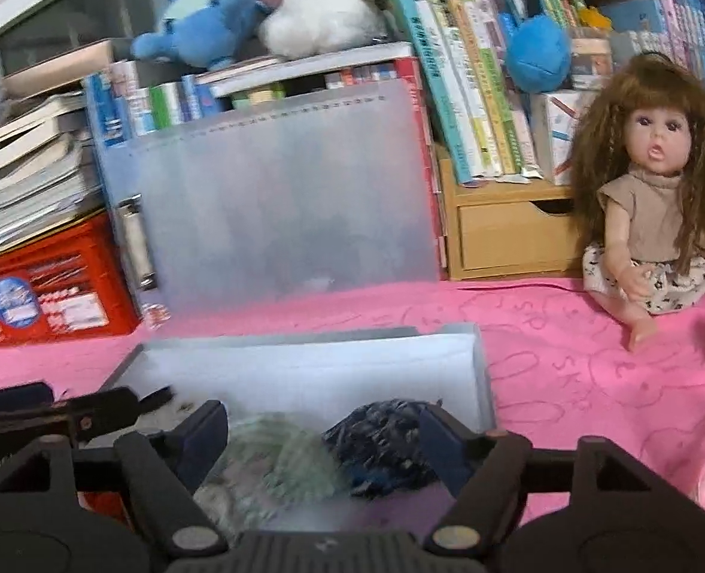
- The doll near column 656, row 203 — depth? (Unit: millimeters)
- Around 332 millimetres.
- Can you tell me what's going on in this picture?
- A black gripper is over a pale open box holding crumpled bundles on a pink-covered surface, with books, soft toys, a red crate and a long-haired doll behind it.
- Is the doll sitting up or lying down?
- Sitting up
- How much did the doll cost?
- The photo doesn't show a price, so I can't tell what it cost.
